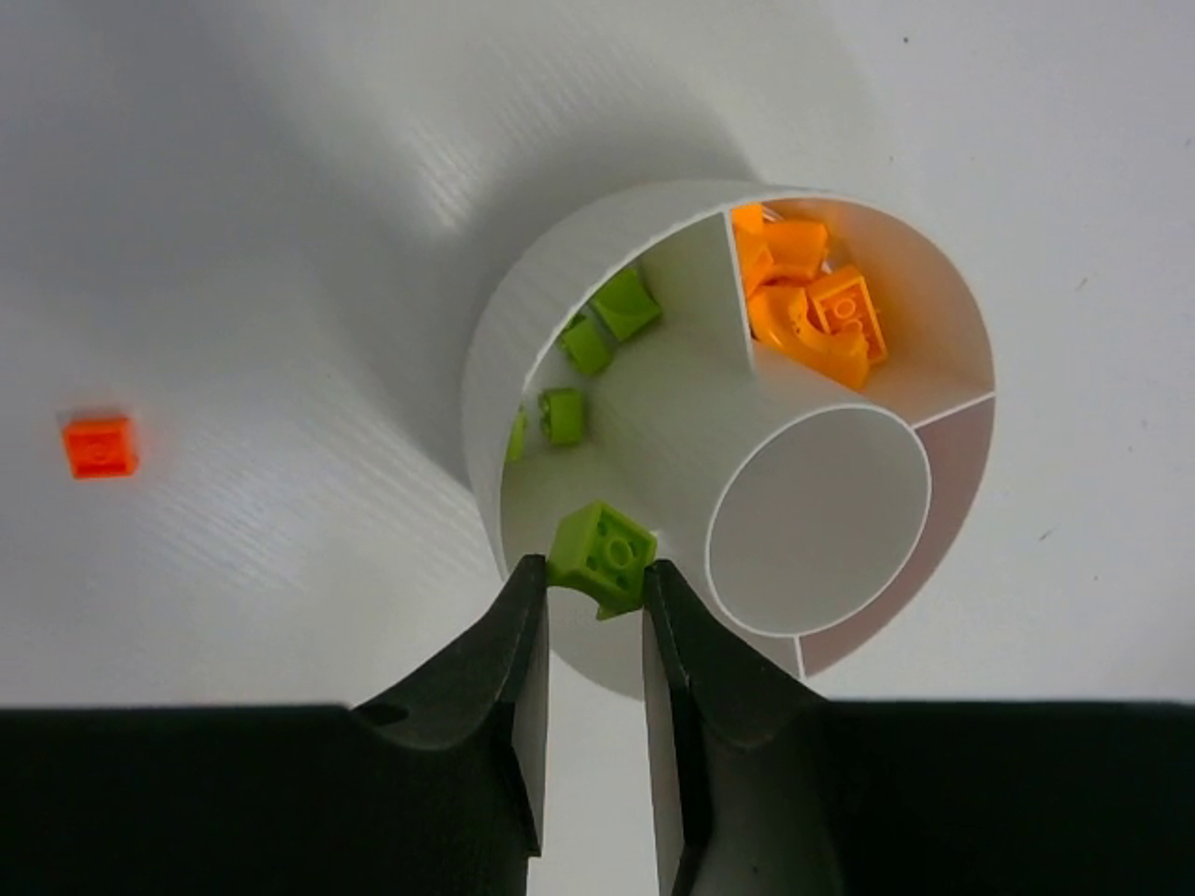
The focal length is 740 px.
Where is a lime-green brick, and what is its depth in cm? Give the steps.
Location: (604, 551)
Edge pixels: (583, 591), (630, 520)
Size in pixels = sqrt((630 - 583)^2 + (591 - 520)^2) = 85 px
Actual size ≈ 1.8 cm
Distance = focal length * actual size / size in pixels = 740 * 1.8 / 85 = 15.7 cm
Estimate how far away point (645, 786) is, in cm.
36.4
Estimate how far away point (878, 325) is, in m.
0.23
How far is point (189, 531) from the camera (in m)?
0.24
